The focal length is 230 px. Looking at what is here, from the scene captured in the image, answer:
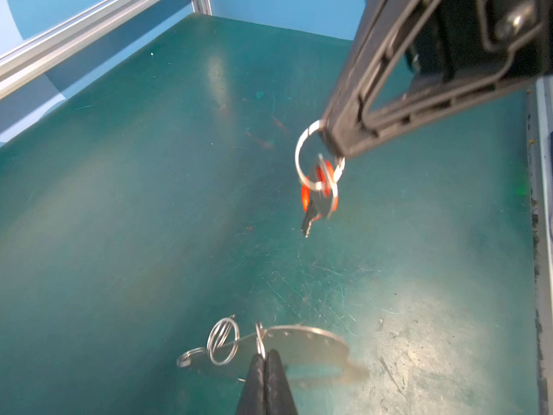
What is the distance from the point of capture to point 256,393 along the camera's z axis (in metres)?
0.060

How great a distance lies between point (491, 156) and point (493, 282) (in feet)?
0.590

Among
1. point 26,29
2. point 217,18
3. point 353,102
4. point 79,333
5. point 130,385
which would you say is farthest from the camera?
point 217,18

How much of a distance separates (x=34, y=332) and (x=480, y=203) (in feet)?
1.652

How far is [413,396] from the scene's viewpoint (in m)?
0.185

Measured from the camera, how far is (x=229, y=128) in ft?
1.219

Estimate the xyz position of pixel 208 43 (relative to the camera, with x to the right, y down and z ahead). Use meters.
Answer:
(-0.150, -0.325, 0.526)

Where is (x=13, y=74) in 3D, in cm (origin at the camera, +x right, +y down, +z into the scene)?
(-36.8, -17.4, 32.3)

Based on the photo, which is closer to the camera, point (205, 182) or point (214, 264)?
point (214, 264)

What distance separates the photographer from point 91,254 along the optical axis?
249 millimetres

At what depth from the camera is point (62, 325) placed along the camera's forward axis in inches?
8.13

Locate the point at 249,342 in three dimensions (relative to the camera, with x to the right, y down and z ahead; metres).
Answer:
(-0.026, 0.116, 0.203)

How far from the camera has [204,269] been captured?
0.241m

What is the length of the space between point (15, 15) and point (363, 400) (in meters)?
0.625

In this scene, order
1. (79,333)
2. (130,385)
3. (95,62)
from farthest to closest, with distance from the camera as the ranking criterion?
(95,62)
(79,333)
(130,385)

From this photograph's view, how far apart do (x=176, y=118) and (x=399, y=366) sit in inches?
16.58

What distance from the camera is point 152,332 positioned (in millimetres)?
205

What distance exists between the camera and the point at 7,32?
337 mm

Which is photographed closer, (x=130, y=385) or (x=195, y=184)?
(x=130, y=385)

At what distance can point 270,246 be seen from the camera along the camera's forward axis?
25.8 centimetres

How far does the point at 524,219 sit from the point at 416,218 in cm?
12.2

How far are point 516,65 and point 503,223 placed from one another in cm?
26.1

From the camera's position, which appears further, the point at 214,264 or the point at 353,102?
the point at 214,264
